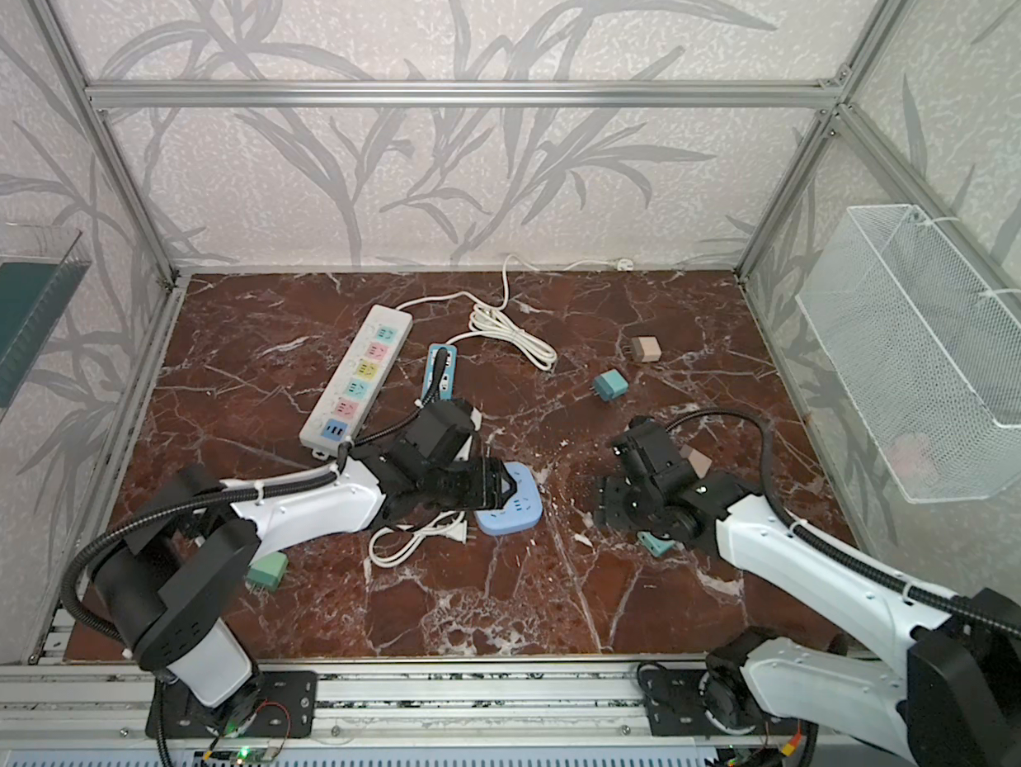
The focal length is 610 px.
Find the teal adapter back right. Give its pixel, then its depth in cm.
(609, 385), 104.2 cm
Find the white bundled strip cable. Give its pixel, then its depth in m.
(489, 320), 1.123 m
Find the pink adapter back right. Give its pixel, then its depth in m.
(645, 347), 1.090 m
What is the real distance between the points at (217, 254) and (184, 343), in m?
0.218
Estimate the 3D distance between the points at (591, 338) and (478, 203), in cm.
33.6
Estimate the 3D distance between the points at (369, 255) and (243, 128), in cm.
35.7
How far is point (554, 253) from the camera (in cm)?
126.4
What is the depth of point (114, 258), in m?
1.104
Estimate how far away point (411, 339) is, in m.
1.136
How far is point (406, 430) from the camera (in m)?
0.707
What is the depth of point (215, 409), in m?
1.050
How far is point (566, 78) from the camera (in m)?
0.982
